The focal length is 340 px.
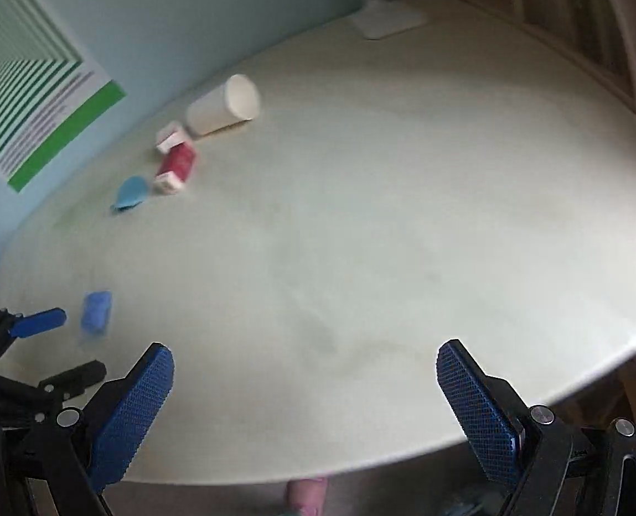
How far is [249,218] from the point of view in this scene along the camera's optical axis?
32.6 centimetres

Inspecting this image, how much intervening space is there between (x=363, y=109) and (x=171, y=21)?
18.33 inches

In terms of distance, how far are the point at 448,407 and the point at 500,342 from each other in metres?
0.051

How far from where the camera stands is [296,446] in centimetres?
19.9

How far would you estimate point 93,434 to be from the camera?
0.197 feet

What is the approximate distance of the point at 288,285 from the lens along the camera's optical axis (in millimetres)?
268

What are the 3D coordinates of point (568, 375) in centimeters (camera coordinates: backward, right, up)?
(-15.5, 15.3, -7.1)

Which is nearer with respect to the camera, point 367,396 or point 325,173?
point 367,396

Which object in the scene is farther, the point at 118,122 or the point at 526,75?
the point at 118,122

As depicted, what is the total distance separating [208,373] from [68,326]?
10.97 inches

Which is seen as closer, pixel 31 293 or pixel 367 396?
pixel 367 396

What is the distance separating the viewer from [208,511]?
84.4 cm

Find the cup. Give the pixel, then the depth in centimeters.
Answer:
(224, 107), 38.7 centimeters

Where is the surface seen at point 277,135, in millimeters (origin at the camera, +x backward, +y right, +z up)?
(-386, -48, 147)

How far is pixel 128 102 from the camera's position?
1.983 feet

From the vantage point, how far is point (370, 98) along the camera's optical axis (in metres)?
0.358

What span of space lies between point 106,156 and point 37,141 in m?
0.237

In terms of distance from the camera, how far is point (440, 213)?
0.248 m
